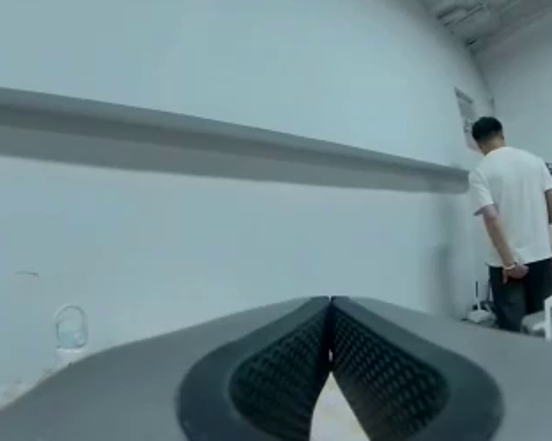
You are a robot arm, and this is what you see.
What's the z-distance of the spot at pixel column 317, row 263 from the camera? A rough figure will do.
114cm

need distance the spot at pixel column 317, row 263 to the spot at pixel column 227, row 69
A rough figure will do.
84cm

I'm checking: the spot at pixel column 227, row 69 further than 40cm from the camera? Return a boolean.
True

Between the spot at pixel column 130, row 183 and the spot at pixel column 199, row 66, how far is it? A rough figure will do.
45cm

Can you tell how far the spot at pixel column 452, row 282 is from the camera? A rough figure will do.
160cm

Length of the straight line joining the spot at pixel column 414, row 208 and the spot at pixel column 508, row 77? A rough figure will do.
198cm

